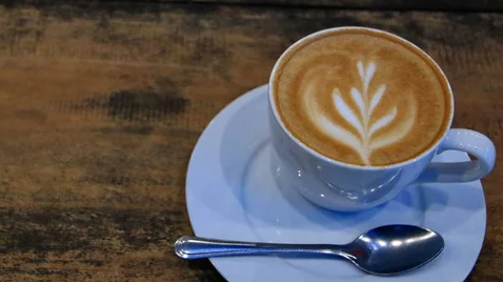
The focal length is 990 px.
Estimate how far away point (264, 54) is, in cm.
60.5
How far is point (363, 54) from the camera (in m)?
0.518
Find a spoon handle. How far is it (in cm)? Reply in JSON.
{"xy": [244, 247], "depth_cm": 49.5}
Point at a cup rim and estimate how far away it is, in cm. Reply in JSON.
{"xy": [350, 164], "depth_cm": 47.2}
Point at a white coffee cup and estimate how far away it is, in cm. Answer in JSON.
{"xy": [371, 180], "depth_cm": 47.9}
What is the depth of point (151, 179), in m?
0.545
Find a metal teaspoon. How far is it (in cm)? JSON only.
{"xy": [358, 252], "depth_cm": 50.0}
